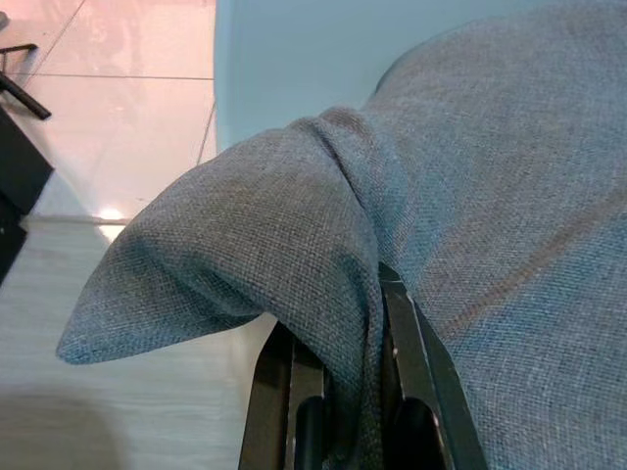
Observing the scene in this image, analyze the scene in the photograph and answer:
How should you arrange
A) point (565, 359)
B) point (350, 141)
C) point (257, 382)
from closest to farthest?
point (257, 382) < point (565, 359) < point (350, 141)

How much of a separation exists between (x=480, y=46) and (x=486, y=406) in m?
0.157

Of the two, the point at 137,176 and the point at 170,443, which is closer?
the point at 170,443

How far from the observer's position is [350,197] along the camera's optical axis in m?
0.096

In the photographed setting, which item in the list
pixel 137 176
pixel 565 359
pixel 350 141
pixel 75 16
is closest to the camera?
pixel 565 359

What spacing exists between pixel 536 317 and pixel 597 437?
26 millimetres

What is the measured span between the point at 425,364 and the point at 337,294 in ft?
0.064

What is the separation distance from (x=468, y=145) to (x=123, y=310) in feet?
0.374

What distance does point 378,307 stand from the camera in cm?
7.7

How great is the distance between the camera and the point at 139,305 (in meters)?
0.087

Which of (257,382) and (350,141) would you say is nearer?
(257,382)

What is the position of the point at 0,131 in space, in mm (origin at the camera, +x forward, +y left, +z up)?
(774, 616, 198)

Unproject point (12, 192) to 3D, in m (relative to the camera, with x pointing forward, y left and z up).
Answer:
(0.801, 0.615, 0.083)

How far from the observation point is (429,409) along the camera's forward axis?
0.207ft

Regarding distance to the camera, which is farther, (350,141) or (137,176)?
(137,176)

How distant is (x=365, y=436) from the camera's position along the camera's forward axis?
7.4 centimetres

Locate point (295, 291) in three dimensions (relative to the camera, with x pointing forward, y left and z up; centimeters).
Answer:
(7.1, 0.4, -1.0)

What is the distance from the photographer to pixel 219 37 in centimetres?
32.8

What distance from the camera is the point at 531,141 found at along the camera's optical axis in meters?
0.137

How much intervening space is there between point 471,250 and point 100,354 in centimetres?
9.7

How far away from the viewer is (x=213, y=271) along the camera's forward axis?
77mm

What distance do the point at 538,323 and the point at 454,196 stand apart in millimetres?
45

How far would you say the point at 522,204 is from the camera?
12.1 cm
